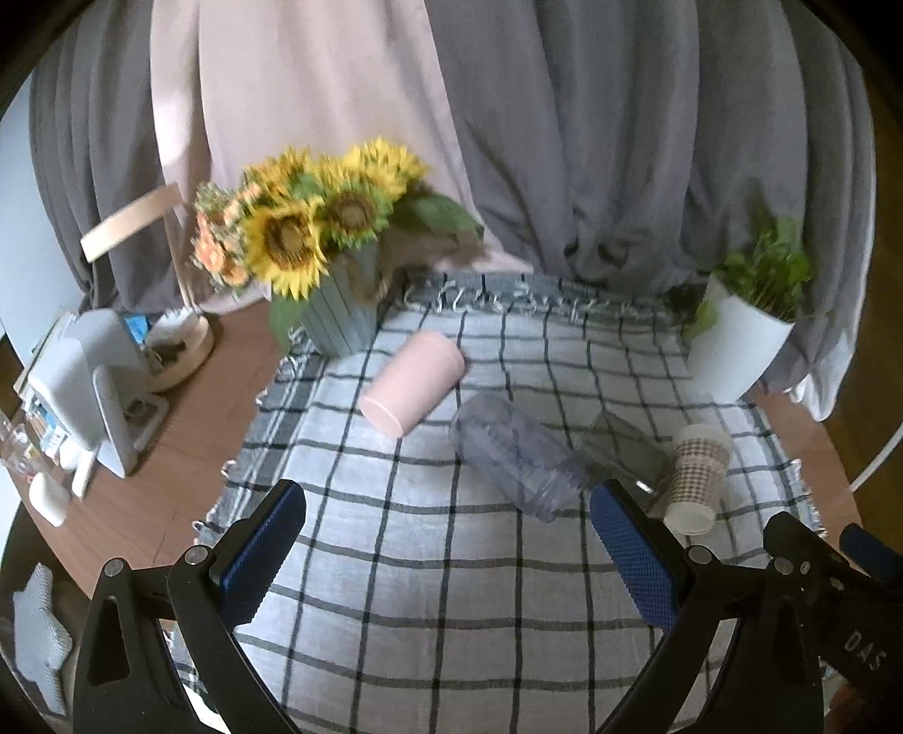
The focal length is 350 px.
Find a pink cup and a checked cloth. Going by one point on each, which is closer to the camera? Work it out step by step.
Pink cup: at (424, 370), depth ≈ 34.8 cm
Checked cloth: at (418, 605), depth ≈ 23.5 cm
Depths: 23.5 < 34.8
Closer to the camera: checked cloth
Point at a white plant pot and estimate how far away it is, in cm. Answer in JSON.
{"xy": [728, 355], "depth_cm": 33.5}
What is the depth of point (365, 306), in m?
0.416
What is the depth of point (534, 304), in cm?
51.0
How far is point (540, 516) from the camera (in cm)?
27.3
